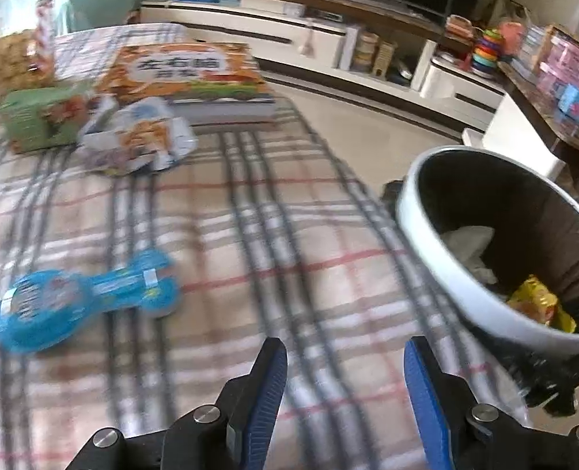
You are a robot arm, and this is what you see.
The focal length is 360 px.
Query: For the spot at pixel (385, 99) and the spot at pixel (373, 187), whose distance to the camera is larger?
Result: the spot at pixel (385, 99)
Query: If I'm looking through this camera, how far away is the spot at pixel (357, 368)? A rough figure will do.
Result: 0.16 m
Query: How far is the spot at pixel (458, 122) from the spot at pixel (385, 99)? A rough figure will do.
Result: 0.36 m
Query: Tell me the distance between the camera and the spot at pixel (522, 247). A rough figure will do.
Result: 0.30 m
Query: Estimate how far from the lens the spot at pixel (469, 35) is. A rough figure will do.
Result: 1.26 m
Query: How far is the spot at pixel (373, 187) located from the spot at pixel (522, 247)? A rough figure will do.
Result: 0.85 m
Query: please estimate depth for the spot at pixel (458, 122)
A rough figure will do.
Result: 1.48 m
